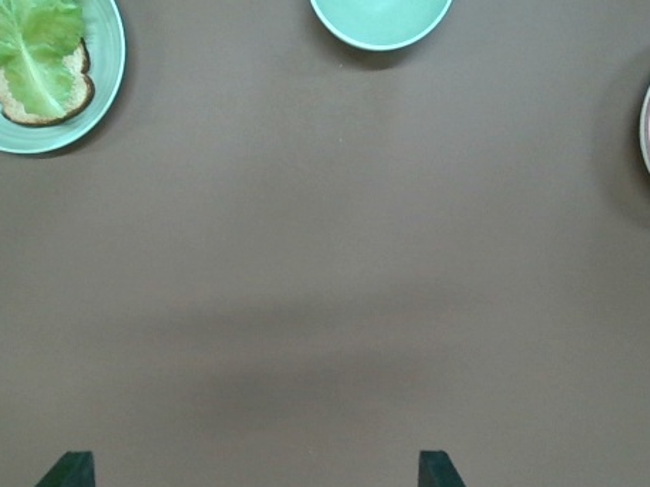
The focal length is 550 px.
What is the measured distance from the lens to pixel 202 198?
0.549 meters

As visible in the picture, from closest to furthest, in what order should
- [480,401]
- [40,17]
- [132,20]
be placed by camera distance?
[40,17]
[132,20]
[480,401]

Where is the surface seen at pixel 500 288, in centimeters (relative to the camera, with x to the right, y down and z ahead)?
(18.0, 4.7, 57.6)

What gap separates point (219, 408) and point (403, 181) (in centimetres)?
30.4

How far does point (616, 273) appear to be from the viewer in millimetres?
582

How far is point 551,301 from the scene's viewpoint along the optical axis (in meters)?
0.581

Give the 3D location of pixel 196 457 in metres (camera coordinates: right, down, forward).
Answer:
(-0.138, 0.230, 0.577)

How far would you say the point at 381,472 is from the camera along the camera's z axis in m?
0.590

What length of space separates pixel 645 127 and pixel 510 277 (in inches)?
7.47

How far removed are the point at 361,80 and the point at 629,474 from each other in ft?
1.672

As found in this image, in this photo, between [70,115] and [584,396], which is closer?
[70,115]

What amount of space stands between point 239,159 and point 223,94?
65 millimetres

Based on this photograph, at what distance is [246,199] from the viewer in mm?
551

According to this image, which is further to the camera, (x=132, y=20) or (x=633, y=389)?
(x=633, y=389)

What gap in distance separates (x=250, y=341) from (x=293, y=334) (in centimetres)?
4.5

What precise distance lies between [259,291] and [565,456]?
37.5 cm

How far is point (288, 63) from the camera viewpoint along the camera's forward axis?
1.775 feet

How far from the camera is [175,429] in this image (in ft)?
1.879

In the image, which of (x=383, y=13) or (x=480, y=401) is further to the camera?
(x=480, y=401)

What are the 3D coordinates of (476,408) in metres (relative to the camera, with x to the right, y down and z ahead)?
(0.160, 0.175, 0.589)

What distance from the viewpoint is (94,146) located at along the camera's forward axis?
538 millimetres

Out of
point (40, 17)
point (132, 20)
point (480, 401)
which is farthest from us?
point (480, 401)

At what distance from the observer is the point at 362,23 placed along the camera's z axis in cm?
53.2
